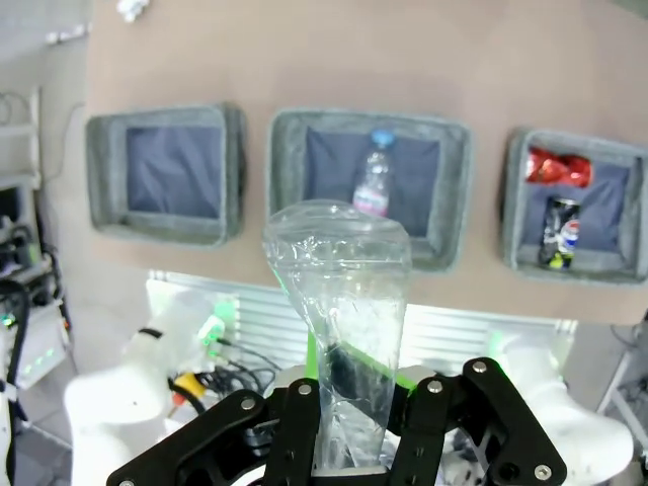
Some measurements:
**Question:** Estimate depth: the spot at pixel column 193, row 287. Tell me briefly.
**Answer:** The spot at pixel column 193, row 287 sits about 33.5 inches away.

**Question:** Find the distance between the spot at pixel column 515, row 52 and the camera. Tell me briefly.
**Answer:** 18.4 inches from the camera.

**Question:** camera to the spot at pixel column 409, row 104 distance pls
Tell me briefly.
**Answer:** Around 20.8 inches.

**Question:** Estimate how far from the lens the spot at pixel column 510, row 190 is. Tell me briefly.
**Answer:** 19.7 inches from the camera.

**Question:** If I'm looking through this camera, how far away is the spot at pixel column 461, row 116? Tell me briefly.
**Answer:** Depth: 20.5 inches.

